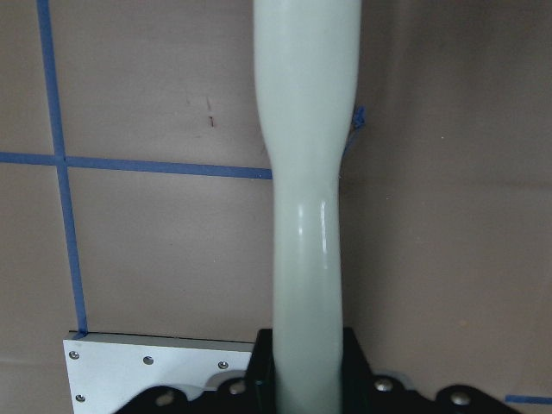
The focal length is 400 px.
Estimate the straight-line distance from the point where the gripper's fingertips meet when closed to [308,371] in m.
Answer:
0.025

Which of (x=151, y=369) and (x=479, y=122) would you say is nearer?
(x=479, y=122)

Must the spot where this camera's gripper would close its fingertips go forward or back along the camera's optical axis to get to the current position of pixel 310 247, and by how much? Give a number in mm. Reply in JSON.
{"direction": "back", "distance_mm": 20}

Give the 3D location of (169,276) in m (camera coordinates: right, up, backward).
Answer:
(-0.111, -0.069, -0.408)

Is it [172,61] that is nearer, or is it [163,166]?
[172,61]

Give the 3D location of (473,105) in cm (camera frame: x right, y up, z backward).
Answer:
(16.8, 8.9, -34.4)

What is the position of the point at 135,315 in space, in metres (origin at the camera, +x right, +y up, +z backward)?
(-0.151, -0.113, -0.424)

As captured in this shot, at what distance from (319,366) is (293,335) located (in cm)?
1.3

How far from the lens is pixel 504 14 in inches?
12.57

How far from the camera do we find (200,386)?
0.440 meters

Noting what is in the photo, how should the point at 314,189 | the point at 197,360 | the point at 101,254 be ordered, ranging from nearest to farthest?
the point at 314,189 < the point at 101,254 < the point at 197,360

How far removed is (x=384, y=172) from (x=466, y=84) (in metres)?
0.099

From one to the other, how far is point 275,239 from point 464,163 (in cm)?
27.7

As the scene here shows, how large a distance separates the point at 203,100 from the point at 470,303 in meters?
0.330

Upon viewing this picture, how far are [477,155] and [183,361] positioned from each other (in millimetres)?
359

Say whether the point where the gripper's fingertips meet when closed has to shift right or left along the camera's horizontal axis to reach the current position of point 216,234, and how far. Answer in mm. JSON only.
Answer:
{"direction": "left", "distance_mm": 72}

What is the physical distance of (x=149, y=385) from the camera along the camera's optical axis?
0.442 m

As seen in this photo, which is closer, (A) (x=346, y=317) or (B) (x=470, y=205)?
(B) (x=470, y=205)

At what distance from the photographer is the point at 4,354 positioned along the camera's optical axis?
446 millimetres

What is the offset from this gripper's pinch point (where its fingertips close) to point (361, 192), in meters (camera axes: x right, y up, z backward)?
(0.065, 0.072, -0.213)

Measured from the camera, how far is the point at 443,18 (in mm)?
322

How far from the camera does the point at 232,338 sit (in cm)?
43.1

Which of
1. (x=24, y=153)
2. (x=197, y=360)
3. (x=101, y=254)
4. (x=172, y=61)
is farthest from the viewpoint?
(x=197, y=360)

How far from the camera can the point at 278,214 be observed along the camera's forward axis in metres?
0.148

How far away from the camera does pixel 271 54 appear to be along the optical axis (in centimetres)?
14.6

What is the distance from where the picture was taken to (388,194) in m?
0.373

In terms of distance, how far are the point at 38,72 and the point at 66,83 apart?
0.082 ft
